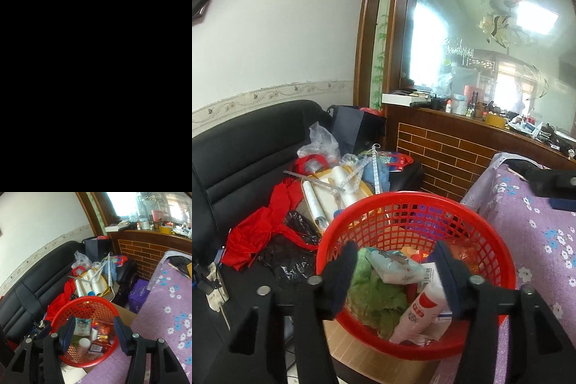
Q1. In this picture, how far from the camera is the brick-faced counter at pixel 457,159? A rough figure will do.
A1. 89 cm

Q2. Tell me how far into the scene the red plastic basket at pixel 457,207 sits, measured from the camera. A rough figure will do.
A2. 23 cm

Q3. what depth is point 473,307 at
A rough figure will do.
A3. 6 cm

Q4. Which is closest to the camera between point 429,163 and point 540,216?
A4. Point 540,216

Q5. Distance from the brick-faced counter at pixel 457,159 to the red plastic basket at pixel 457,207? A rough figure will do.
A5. 74 cm

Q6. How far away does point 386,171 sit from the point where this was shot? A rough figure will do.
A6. 87 cm

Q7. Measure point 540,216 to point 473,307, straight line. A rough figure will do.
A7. 36 cm

